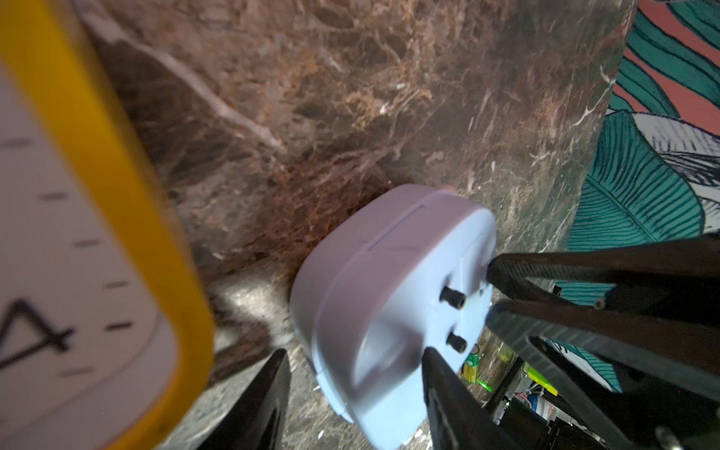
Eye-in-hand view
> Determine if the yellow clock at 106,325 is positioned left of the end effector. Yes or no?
yes
